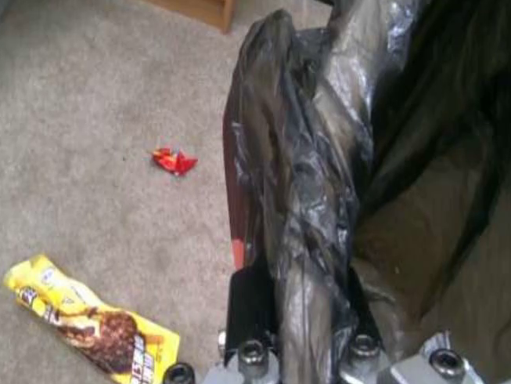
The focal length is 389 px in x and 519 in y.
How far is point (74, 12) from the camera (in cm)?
78.6
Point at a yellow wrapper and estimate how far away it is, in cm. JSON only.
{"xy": [94, 328], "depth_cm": 43.9}
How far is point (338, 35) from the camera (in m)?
0.136
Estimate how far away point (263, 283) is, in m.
0.127
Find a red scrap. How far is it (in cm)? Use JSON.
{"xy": [174, 161], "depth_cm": 63.6}
